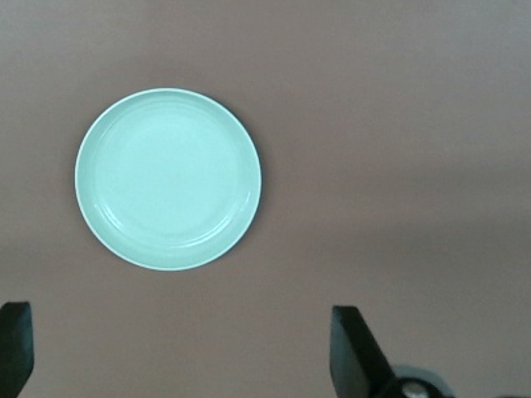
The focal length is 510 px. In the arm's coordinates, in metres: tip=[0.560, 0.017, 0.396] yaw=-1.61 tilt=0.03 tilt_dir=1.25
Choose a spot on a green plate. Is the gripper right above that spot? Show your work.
Green plate: pixel (168, 166)
Spot straight below the gripper: (218, 148)
Gap right in the image ≈ -0.055 m
Gap up in the image ≈ -0.018 m
Image right, in the arm's axes = (cos(yaw), sin(yaw)) = (cos(-1.61), sin(-1.61)) = (-0.039, -0.999)
Image up, in the arm's axes = (-sin(yaw), cos(yaw)) = (0.999, -0.039)
Move = gap right · image right + gap up · image up = -0.055 · (-0.039, -0.999) + (-0.018) · (0.999, -0.039) = (-0.016, 0.056) m
Target = tip + move = (0.560, 0.017) + (-0.016, 0.056) = (0.544, 0.073) m
Distance to move = √((-0.016)² + 0.056²) = 0.058 m
Lined up (within 0.02 m)? 0.058 ≥ 0.02, so no
